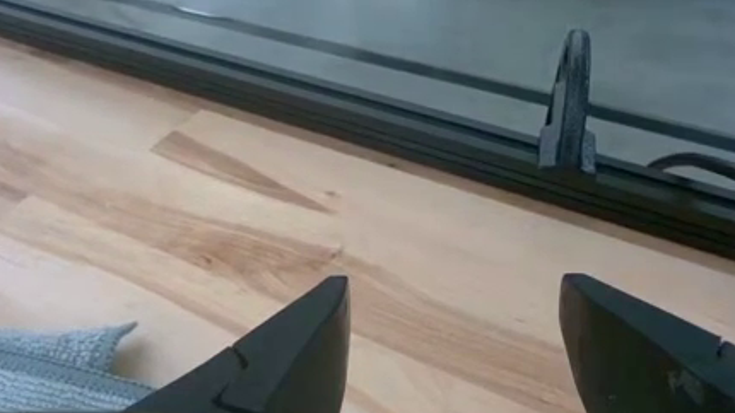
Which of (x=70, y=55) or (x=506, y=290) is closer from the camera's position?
(x=506, y=290)

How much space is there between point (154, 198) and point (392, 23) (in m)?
2.076

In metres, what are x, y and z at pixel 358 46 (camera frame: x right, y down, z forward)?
(-0.032, -0.594, 2.068)

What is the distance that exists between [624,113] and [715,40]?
26.70 inches

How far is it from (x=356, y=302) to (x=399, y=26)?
6.917ft

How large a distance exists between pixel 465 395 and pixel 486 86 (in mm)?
1752

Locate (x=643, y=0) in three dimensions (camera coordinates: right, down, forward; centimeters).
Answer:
(116.1, -86.6, 224.7)

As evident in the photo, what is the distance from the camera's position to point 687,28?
2062mm

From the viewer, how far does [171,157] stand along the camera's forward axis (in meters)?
0.277

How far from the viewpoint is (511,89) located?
1.815 m

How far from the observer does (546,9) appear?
2.233 meters

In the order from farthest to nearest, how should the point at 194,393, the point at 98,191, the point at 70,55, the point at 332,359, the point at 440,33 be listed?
the point at 440,33
the point at 70,55
the point at 98,191
the point at 332,359
the point at 194,393

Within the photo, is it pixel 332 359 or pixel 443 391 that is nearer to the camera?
pixel 332 359

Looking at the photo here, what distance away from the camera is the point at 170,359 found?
197 millimetres

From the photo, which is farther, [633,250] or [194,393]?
[633,250]

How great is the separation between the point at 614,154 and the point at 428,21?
0.992 meters

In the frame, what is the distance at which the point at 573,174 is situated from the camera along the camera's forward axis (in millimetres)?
226

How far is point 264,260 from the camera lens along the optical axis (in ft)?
0.745

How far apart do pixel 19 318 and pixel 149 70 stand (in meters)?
0.165

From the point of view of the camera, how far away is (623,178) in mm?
230

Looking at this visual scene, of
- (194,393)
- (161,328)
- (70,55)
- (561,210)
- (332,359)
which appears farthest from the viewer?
(70,55)

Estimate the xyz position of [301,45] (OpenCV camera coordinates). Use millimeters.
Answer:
(-244, -607, 2100)

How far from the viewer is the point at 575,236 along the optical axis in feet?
0.750
